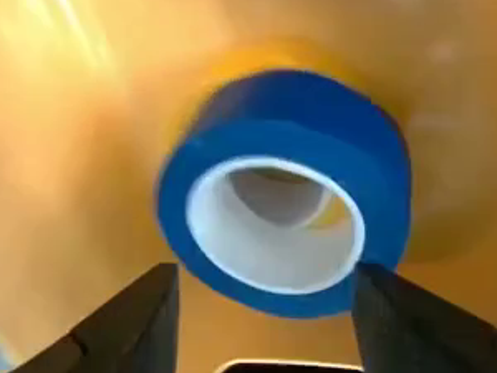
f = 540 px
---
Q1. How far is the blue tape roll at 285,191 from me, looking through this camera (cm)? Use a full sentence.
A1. Looking through the camera, the blue tape roll at 285,191 is about 15.5 cm away.

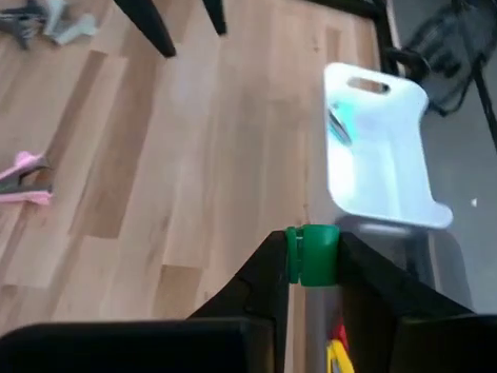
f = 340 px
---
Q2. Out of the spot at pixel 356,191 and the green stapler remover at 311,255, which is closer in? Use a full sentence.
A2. Between the green stapler remover at 311,255 and the spot at pixel 356,191, the nearer to the camera turns out to be the green stapler remover at 311,255.

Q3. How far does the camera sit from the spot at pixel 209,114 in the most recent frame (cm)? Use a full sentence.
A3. Relative to the camera, the spot at pixel 209,114 in the most recent frame sits at a depth of 42.5 cm.

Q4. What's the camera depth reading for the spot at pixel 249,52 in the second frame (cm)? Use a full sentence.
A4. The spot at pixel 249,52 in the second frame sits 48.7 cm from the camera.

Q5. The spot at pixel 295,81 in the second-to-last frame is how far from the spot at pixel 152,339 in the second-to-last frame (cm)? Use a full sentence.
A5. The distance of the spot at pixel 152,339 in the second-to-last frame from the spot at pixel 295,81 in the second-to-last frame is about 8.0 cm.

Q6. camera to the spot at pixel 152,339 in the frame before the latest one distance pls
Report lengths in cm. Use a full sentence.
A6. The spot at pixel 152,339 in the frame before the latest one lies at roughly 8.0 cm from the camera.

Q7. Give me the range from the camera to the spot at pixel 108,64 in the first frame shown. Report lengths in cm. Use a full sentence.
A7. The spot at pixel 108,64 in the first frame shown has a depth from the camera of 16.8 cm.

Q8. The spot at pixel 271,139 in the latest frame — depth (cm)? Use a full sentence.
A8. The spot at pixel 271,139 in the latest frame appears at a camera distance of 42.7 cm.

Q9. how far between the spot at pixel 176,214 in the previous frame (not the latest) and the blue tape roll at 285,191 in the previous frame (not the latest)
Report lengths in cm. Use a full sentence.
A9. Going straight from the spot at pixel 176,214 in the previous frame (not the latest) to the blue tape roll at 285,191 in the previous frame (not the latest) covers 3.4 cm.

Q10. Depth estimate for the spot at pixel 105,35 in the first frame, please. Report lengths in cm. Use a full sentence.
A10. Looking through the camera, the spot at pixel 105,35 in the first frame is about 16.4 cm away.

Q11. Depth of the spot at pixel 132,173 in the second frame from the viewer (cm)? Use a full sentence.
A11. Looking through the camera, the spot at pixel 132,173 in the second frame is about 37.0 cm away.

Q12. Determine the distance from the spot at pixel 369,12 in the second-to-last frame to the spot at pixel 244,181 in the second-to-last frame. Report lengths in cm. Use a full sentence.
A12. The straight-line distance between the spot at pixel 369,12 in the second-to-last frame and the spot at pixel 244,181 in the second-to-last frame is 5.6 cm.

